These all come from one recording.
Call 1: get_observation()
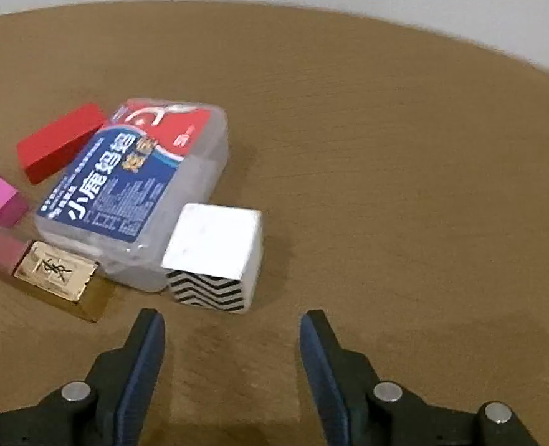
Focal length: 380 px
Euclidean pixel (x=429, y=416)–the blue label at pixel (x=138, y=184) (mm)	140
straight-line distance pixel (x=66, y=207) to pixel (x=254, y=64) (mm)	185
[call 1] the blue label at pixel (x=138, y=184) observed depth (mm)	158
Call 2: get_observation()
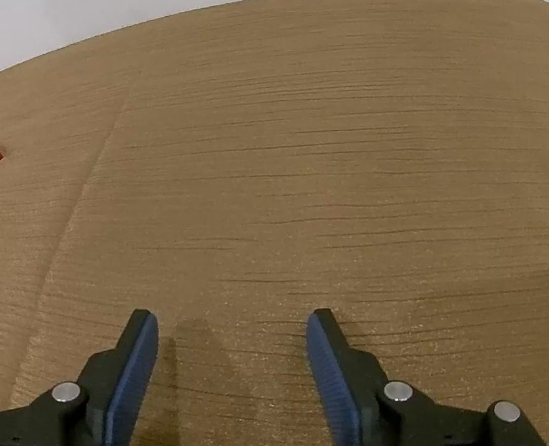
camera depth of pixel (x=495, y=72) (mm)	236
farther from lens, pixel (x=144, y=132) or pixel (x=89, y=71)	pixel (x=89, y=71)
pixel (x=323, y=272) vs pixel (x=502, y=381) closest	pixel (x=502, y=381)
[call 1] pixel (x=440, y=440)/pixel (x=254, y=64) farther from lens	pixel (x=254, y=64)
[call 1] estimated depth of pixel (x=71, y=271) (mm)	148
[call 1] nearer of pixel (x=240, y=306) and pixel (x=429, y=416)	pixel (x=429, y=416)
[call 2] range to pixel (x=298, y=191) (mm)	191
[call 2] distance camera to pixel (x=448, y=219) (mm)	168
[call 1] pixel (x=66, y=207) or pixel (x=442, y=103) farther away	pixel (x=442, y=103)
